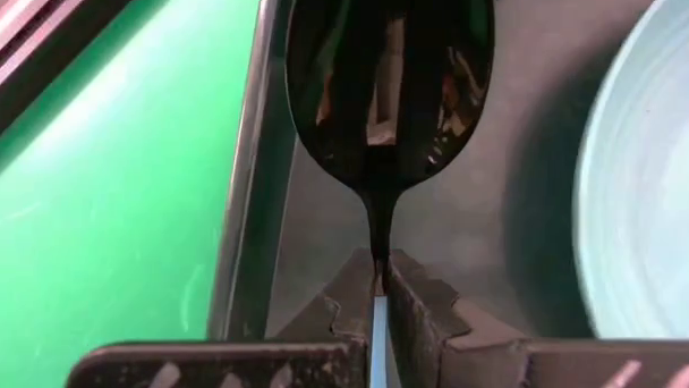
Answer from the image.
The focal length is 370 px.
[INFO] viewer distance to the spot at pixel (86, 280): 19.1 centimetres
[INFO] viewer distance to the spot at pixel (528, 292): 17.1 centimetres
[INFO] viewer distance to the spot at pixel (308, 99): 9.4 centimetres
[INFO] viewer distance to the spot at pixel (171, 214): 19.0 centimetres
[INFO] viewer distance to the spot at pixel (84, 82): 19.9 centimetres
